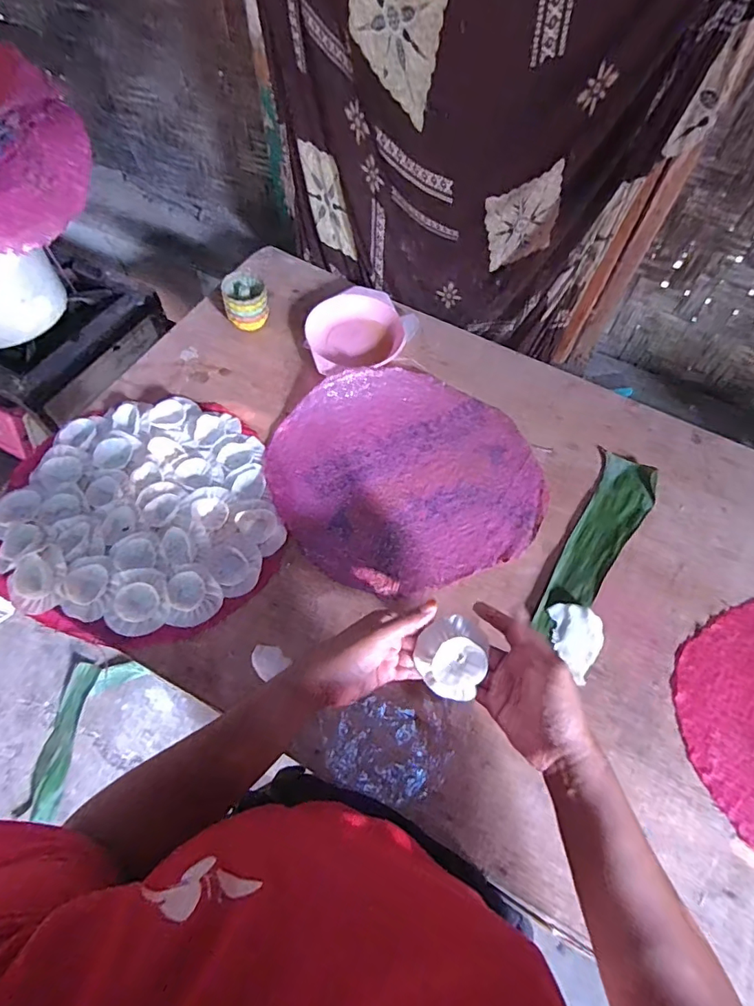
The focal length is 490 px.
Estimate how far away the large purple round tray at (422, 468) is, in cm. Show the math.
Opposite edges: (266, 482), (544, 482)
Real size: about 36.8 cm
Apparent size = 544 - 266 = 278 px
Depth = focal length * real size / apparent size = 490 * 36.8 / 278 = 64.9 cm
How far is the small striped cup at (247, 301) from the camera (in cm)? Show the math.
Opposite edges: (244, 272), (244, 331)
Real size: about 8.9 cm
Apparent size = 331 - 272 = 59 px
Depth = focal length * real size / apparent size = 490 * 8.9 / 59 = 73.9 cm
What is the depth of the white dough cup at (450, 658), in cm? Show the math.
Opposite edges: (454, 614), (453, 701)
Real size: about 8.2 cm
Apparent size = sqrt((454 - 453)^2 + (701 - 614)^2) = 87 px
Depth = focal length * real size / apparent size = 490 * 8.2 / 87 = 46.2 cm
